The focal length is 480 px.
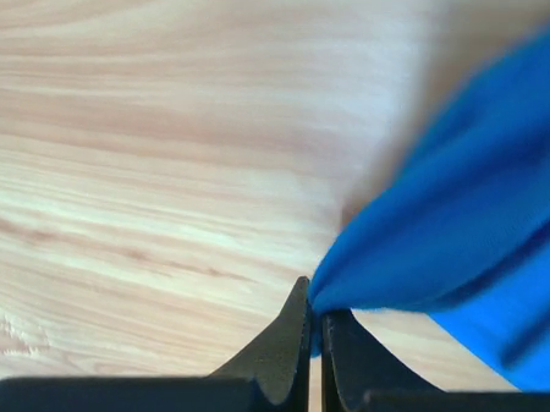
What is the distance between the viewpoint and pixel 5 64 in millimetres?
197

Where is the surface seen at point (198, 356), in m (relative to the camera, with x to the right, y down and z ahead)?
(-0.036, 0.072, 0.228)

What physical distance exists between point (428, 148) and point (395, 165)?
0.014 m

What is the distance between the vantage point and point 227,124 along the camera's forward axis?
0.166m

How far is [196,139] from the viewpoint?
0.174 metres

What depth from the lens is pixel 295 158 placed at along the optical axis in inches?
6.34

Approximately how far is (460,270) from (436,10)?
74mm

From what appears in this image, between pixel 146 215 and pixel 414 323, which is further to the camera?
pixel 146 215

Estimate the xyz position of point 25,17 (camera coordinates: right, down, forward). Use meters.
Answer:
(-0.089, -0.067, 0.183)

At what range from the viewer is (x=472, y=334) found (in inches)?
6.07

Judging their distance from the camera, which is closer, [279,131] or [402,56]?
[402,56]

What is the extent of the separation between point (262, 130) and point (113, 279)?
0.114 metres

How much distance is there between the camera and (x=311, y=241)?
0.173 meters

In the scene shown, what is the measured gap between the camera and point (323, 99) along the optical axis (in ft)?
0.486

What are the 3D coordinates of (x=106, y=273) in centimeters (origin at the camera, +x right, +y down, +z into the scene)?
(-7.8, 3.2, 22.9)

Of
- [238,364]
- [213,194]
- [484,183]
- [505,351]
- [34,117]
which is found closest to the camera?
[238,364]

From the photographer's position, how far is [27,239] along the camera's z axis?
0.242 meters

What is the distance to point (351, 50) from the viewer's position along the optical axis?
0.138 meters

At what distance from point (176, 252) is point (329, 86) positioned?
0.099 metres

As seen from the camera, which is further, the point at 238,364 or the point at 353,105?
the point at 353,105

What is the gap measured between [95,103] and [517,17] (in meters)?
0.146

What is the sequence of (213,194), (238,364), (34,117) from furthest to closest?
(34,117)
(213,194)
(238,364)

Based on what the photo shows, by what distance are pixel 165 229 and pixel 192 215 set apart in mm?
16
